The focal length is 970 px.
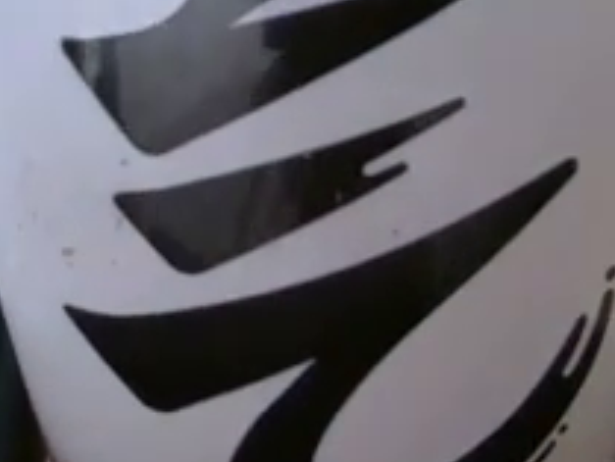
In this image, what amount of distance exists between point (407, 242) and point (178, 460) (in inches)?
1.07

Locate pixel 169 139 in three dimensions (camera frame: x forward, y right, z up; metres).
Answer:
(0.068, -0.010, 0.006)

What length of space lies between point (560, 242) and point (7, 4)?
0.045m

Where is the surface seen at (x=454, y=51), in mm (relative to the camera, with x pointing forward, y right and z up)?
(66, 10, 12)

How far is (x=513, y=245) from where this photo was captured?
0.072 m

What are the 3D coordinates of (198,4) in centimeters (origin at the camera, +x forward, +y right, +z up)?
(6.5, -0.7, 1.5)

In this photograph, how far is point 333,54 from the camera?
6.5cm

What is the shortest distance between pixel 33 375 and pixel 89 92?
3.0 cm

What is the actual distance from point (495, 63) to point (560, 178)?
0.010 metres

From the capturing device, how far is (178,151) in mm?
68

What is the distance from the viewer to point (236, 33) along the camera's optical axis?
0.065 metres

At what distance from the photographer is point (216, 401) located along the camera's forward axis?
0.076 meters

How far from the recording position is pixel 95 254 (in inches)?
2.91

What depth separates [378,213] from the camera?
6.9 cm

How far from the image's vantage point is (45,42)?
0.228 ft

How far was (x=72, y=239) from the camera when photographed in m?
0.074

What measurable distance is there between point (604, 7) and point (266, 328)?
33mm
